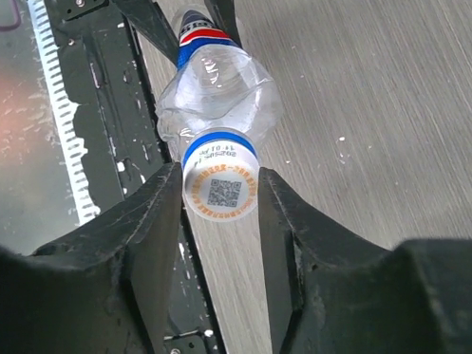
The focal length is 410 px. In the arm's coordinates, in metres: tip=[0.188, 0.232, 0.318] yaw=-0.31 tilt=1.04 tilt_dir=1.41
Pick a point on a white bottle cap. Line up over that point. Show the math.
White bottle cap: at (221, 164)
Going straight down, the gripper lands at: (217, 173)
Error right in the image ≈ 0.002 m
Error up in the image ≈ 0.003 m
Image right, in the arm's axes = (cos(yaw), sin(yaw)) = (cos(-0.31), sin(-0.31)) = (0.952, -0.305)
Image up, in the arm's axes = (-sin(yaw), cos(yaw)) = (0.305, 0.952)
Move = error right · image right + error up · image up = 0.002 · (0.952, -0.305) + 0.003 · (0.305, 0.952) = (0.003, 0.002) m
Goal = tip + move = (0.188, 0.232) + (0.003, 0.002) = (0.191, 0.234) m
Distance to move = √(0.003² + 0.002²) = 0.004 m
Lined up before moving (within 0.02 m)? 0.004 < 0.02, so yes
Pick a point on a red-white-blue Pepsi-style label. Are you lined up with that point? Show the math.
Red-white-blue Pepsi-style label: at (198, 35)
Going straight down, the gripper lands at: (217, 173)
Error right in the image ≈ -0.031 m
Error up in the image ≈ 0.081 m
Image right, in the arm's axes = (cos(yaw), sin(yaw)) = (cos(-0.31), sin(-0.31)) = (0.952, -0.305)
Image up, in the arm's axes = (-sin(yaw), cos(yaw)) = (0.305, 0.952)
Move = error right · image right + error up · image up = -0.031 · (0.952, -0.305) + 0.081 · (0.305, 0.952) = (-0.005, 0.087) m
Goal = tip + move = (0.188, 0.232) + (-0.005, 0.087) = (0.183, 0.319) m
Distance to move = √((-0.005)² + 0.087²) = 0.087 m
Lined up (within 0.02 m)? 0.087 ≥ 0.02, so no
